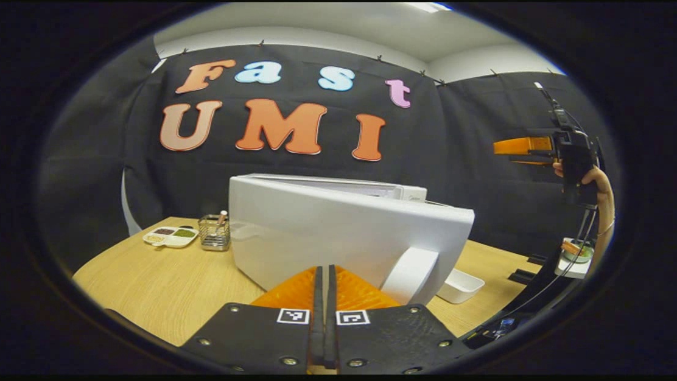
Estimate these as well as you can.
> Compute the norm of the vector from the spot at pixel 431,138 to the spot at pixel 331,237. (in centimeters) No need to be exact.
Measured in 3D, the distance from the spot at pixel 431,138 to the spot at pixel 331,237 is 118 cm.
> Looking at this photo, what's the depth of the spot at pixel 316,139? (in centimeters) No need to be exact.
The spot at pixel 316,139 sits 88 cm from the camera.
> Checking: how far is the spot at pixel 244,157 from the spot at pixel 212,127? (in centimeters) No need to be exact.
Straight-line distance, the spot at pixel 244,157 to the spot at pixel 212,127: 23 cm.
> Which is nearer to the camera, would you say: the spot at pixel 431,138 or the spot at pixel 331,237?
Comparing the spot at pixel 431,138 with the spot at pixel 331,237, the nearer to the camera is the spot at pixel 331,237.
